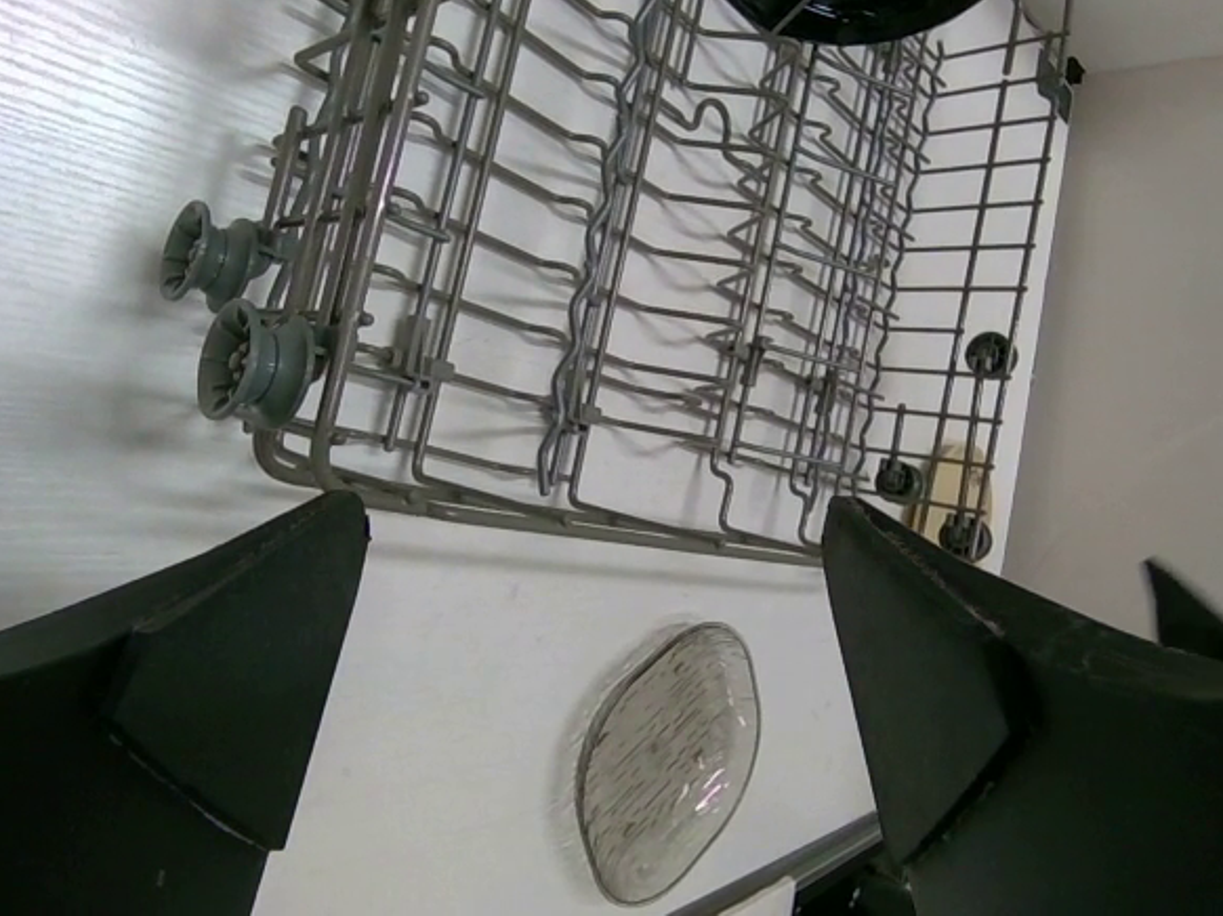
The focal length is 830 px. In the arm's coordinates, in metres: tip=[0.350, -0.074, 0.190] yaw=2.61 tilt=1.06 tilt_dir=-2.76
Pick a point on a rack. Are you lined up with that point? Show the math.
Rack: pixel (631, 265)
Spot straight below the gripper: (203, 426)
Gap right in the picture ≈ 0.199 m
Gap up in the picture ≈ 0.062 m
Picture right, in the arm's axes = (cos(yaw), sin(yaw)) = (cos(2.61), sin(2.61)) = (-0.862, 0.507)
Picture up, in the arm's axes = (-sin(yaw), cos(yaw)) = (-0.507, -0.862)
Move = gap right × picture right + gap up × picture up = 0.199 × (-0.862, 0.507) + 0.062 × (-0.507, -0.862) = (-0.203, 0.047) m
New position = tip + move = (0.350, -0.074) + (-0.203, 0.047) = (0.147, -0.027) m
Distance to move = √((-0.203)² + 0.047²) = 0.208 m
Lined up (within 0.02 m)? 0.208 ≥ 0.02, so no
